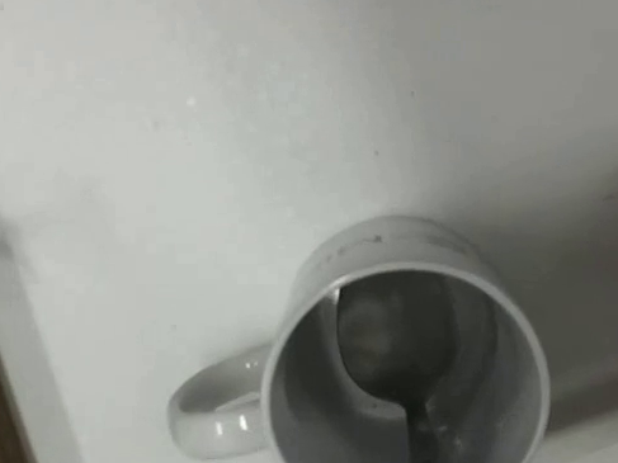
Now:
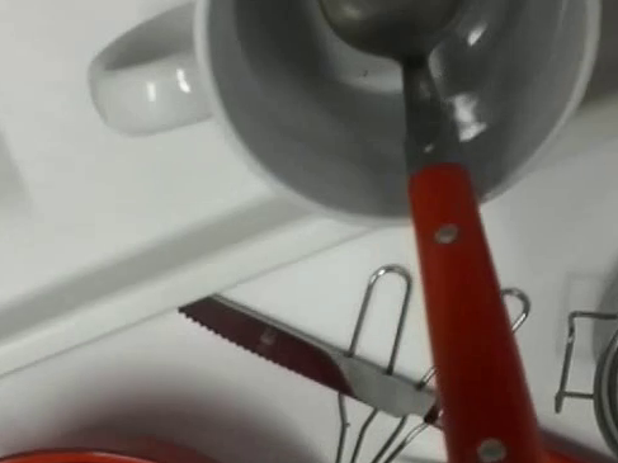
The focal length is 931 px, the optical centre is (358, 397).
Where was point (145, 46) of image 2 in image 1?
[210, 390]
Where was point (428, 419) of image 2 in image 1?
out of view
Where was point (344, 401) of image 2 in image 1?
out of view
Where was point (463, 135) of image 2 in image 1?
[452, 461]
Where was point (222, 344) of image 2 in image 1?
out of view
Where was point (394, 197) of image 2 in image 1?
out of view
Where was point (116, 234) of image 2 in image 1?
out of view
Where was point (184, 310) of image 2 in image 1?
out of view
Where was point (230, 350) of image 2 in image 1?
out of view
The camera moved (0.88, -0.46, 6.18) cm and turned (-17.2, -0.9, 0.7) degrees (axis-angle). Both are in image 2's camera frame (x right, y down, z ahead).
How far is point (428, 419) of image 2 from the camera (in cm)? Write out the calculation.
Match in image 1: out of view, so can't triangulate
Depth ≈ 34.7 cm
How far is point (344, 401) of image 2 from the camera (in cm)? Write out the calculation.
Match in image 1: out of view, so can't triangulate
Depth ≈ 35.2 cm
